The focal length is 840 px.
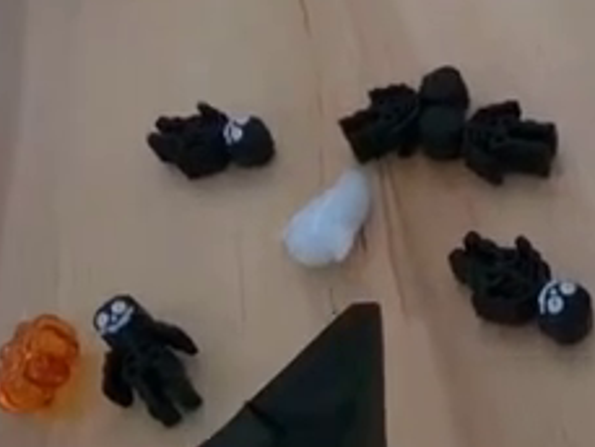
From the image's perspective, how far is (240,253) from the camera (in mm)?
219

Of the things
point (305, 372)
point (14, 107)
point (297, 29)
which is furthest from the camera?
point (14, 107)

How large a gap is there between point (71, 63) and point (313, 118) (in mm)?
95

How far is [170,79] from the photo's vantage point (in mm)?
269

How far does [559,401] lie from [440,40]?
11.6 centimetres

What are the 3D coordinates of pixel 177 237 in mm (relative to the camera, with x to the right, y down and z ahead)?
(-30, 4, 230)

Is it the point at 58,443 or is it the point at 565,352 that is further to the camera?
the point at 58,443

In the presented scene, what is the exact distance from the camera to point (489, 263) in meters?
0.182

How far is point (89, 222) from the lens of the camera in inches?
9.62

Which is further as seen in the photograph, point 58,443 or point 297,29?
point 297,29

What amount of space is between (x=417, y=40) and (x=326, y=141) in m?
0.042

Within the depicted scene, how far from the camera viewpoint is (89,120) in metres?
0.271

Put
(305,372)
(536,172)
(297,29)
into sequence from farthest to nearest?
1. (297,29)
2. (536,172)
3. (305,372)

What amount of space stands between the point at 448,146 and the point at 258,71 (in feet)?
0.246

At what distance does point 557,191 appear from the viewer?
0.196 meters

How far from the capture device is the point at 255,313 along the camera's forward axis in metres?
0.207

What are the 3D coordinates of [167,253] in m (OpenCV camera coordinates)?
(-0.032, 0.008, 0.228)

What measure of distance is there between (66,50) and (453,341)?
177mm

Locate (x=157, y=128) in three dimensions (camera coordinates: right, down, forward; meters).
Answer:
(-0.037, -0.026, 0.243)

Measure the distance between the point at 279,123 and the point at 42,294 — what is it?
7.6cm

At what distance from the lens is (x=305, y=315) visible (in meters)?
0.201

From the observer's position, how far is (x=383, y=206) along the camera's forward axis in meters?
0.212

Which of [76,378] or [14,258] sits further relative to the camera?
[14,258]
